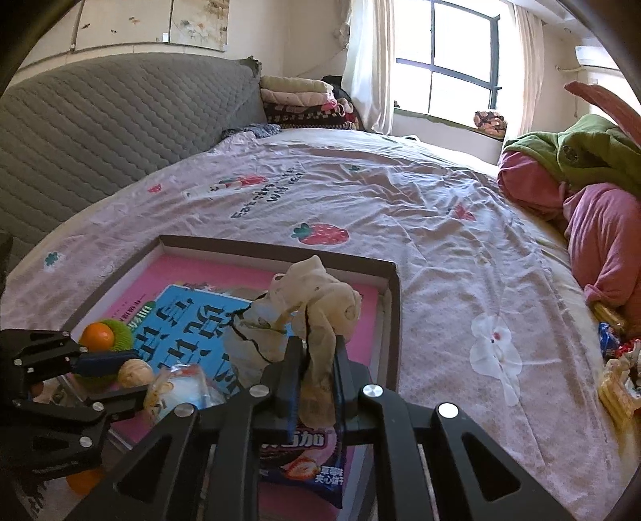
Q: Distance of the point at (156, 212) from the lens in cm?
A: about 38.7 cm
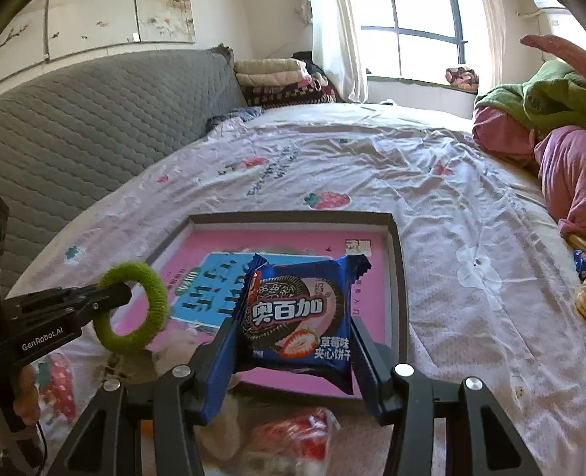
Q: Distance of the point at (289, 119) from the lens in cm?
A: about 109.8 cm
